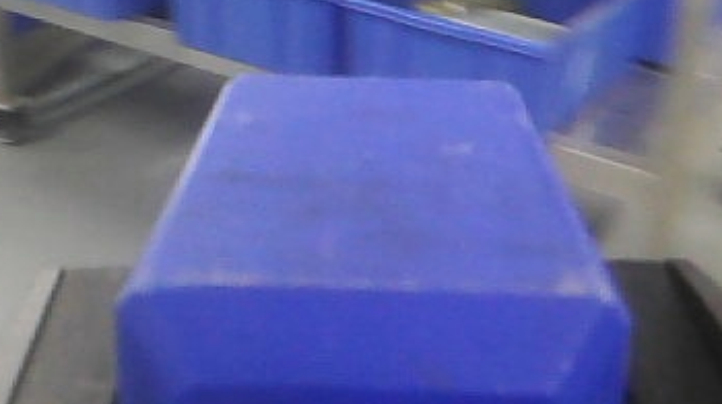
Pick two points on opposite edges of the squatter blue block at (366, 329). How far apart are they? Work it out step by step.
Actual span ~ 4.0 cm
Opposite edges: (120, 329), (628, 329)
Apparent span = 628 - 120 = 508 px
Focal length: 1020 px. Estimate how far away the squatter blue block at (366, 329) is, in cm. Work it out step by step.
Distance = focal length * actual span / apparent span = 1020 * 4.0 / 508 = 8.0 cm
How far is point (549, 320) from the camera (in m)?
0.08
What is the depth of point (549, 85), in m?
1.37
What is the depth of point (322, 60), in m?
1.63
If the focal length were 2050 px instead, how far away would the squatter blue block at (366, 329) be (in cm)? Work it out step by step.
Distance = focal length * actual span / apparent span = 2050 * 4.0 / 508 = 16.1 cm
